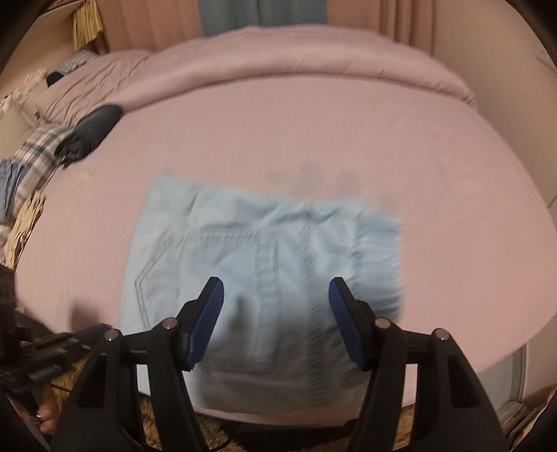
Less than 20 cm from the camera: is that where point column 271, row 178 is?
Nope

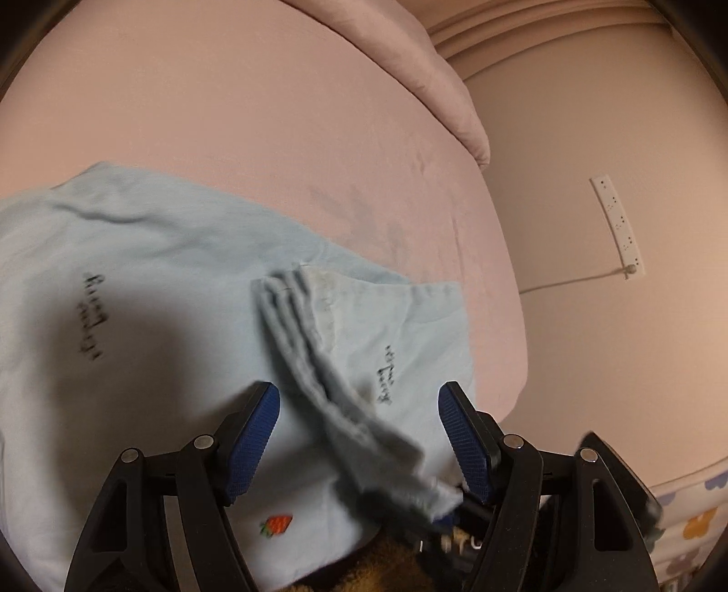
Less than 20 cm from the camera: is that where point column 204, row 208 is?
Yep

